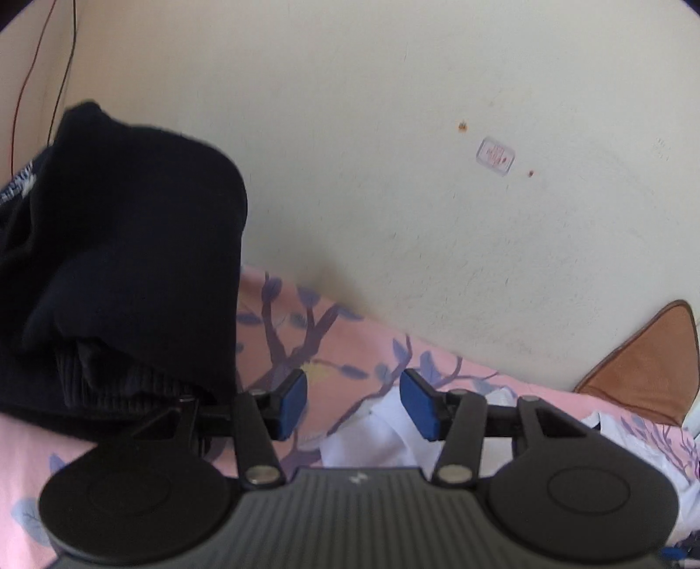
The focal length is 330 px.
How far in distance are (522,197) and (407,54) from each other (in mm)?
160

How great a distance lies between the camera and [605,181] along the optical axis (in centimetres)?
23.5

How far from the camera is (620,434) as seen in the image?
273 mm

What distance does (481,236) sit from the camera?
0.28 meters

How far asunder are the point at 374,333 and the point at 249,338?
11.8 cm

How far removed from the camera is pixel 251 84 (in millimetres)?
225

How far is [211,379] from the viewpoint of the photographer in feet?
0.39

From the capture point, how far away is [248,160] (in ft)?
0.86

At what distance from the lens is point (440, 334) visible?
1.099ft

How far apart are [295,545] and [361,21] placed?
12.11 inches

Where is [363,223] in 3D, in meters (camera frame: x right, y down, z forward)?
(0.006, -0.068, 0.285)

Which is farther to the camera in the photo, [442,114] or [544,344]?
[544,344]

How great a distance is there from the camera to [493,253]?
0.940 ft

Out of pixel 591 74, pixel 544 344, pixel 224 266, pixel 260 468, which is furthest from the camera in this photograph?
pixel 544 344

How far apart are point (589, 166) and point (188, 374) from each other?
347mm

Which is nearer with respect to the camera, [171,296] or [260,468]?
[260,468]

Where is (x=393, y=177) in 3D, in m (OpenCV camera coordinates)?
(0.031, -0.104, 0.262)

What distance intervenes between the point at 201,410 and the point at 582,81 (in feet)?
1.18

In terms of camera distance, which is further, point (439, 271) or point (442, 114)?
point (439, 271)

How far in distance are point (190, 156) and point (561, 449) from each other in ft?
0.75

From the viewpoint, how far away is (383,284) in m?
0.31

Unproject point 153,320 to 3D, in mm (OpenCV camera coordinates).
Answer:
(-79, 8, 108)

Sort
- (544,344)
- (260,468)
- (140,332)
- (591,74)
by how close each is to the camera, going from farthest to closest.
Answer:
(544,344)
(591,74)
(140,332)
(260,468)
